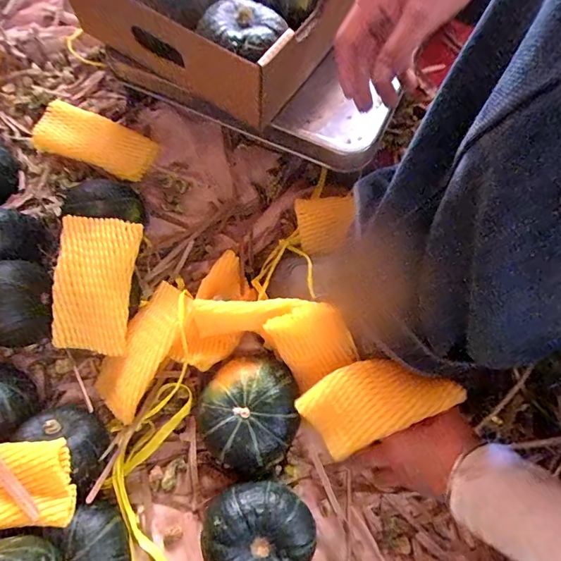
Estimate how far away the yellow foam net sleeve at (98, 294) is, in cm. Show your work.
Opposite edges: (104, 218), (83, 349)
Physical size ≈ 13.4 cm
Size in the image = √((104 − 83)² + (349 − 218)²) = 133 px
Focal length ≈ 410 px
Distance = focal length × physical size ÷ size in the image = 410 × 13.4 ÷ 133 = 41.3 cm
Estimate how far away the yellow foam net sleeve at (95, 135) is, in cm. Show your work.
Opposite edges: (38, 121), (153, 164)
Physical size ≈ 15.7 cm
Size in the image = √((153 − 38)² + (164 − 121)²) = 123 px
Distance = focal length × physical size ÷ size in the image = 410 × 15.7 ÷ 123 = 52.3 cm
